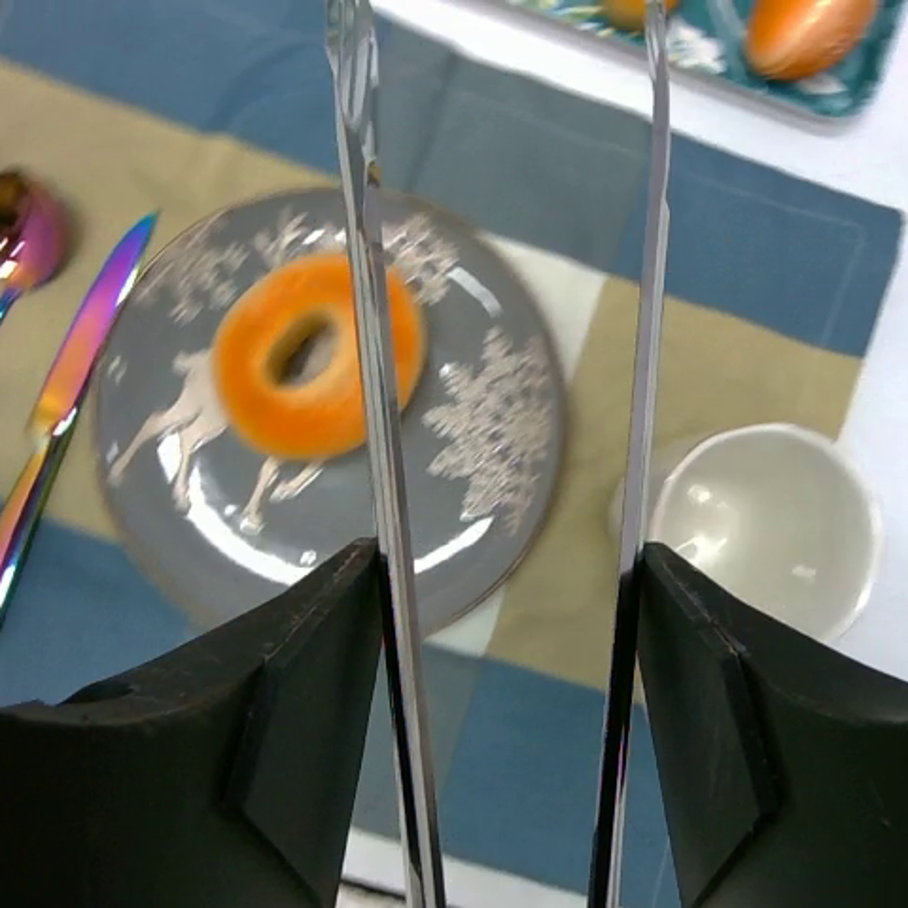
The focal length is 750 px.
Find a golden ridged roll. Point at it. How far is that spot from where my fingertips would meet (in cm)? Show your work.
Where the fingertips would meet: pixel (506, 555), depth ≈ 14.9 cm
Golden ridged roll: pixel (797, 38), depth ≈ 33.1 cm
Ahead = object depth − fingertip depth = 33.1 − 14.9 = 18.2 cm
Right of the fingertips ≈ 13.1 cm
Down from the fingertips ≈ -20.6 cm
Total distance = √(ahead² + right² + down²) = √(18.2² + 13.1² + (-20.6)²) = 30.5 cm
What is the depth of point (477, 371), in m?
0.350
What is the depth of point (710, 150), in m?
0.370
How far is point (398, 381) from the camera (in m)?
0.340
